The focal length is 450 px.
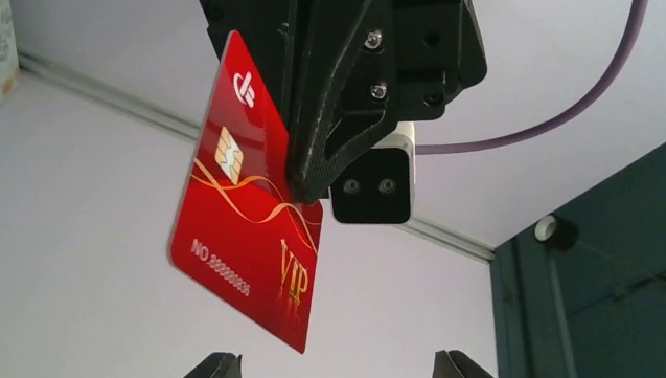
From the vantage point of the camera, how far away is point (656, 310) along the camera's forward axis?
2.218m

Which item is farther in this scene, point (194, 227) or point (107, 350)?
point (107, 350)

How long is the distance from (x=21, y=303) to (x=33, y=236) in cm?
9.8

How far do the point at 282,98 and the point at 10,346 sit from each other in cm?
58.2

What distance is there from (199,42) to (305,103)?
0.611m

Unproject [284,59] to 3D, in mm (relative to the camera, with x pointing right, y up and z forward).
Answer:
(-16, 42, 149)

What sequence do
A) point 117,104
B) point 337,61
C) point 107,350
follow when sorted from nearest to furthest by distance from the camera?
point 337,61, point 107,350, point 117,104

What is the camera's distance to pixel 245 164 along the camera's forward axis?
10.2cm

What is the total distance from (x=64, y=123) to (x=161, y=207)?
0.699 feet

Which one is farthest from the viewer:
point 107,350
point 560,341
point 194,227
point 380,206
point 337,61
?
point 560,341

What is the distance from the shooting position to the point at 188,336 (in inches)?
24.42

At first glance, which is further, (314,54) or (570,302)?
(570,302)

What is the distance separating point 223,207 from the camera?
9.2 centimetres

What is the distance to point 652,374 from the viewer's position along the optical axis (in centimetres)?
211.8

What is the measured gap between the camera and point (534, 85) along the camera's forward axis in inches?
26.03

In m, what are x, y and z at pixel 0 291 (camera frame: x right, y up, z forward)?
(-0.423, -0.130, 0.557)

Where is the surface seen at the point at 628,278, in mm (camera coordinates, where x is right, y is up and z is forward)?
(1630, -490, 2432)

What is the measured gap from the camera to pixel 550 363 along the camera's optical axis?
2.530 m

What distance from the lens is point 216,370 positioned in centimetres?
8.0

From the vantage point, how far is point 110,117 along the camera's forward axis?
0.773 meters

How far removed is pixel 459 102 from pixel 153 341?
56.5cm

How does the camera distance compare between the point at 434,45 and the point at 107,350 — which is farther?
the point at 107,350

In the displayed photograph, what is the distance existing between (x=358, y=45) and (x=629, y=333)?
9.099 feet
